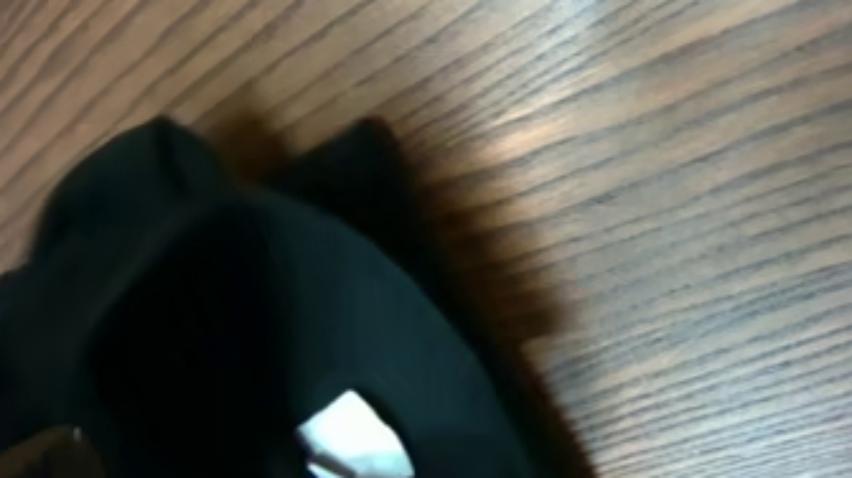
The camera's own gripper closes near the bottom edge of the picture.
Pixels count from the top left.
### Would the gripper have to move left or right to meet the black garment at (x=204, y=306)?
left

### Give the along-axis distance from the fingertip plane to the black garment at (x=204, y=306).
101mm

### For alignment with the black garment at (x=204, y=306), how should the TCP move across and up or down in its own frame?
71mm to the left; 45mm down

